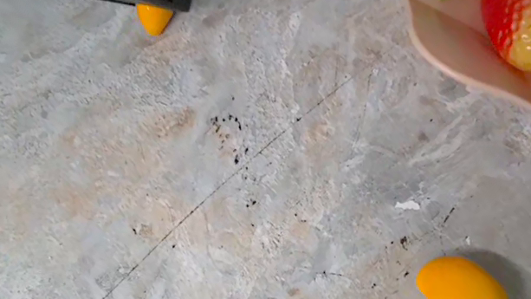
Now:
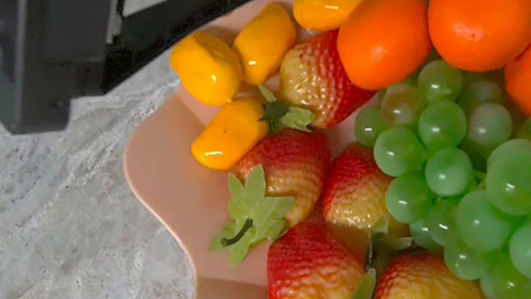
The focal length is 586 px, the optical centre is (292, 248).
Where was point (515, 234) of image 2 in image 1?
out of view
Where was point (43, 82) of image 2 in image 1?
moved
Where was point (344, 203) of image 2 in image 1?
out of view
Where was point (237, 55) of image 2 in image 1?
out of view
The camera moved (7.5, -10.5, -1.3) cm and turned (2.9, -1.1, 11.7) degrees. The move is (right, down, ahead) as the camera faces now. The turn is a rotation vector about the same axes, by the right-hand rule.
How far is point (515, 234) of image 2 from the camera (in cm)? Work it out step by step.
In image 1: out of view, so can't triangulate
Depth ≈ 18.2 cm
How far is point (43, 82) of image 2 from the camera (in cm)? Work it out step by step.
In image 1: it moved, so can't triangulate
Depth ≈ 14.1 cm
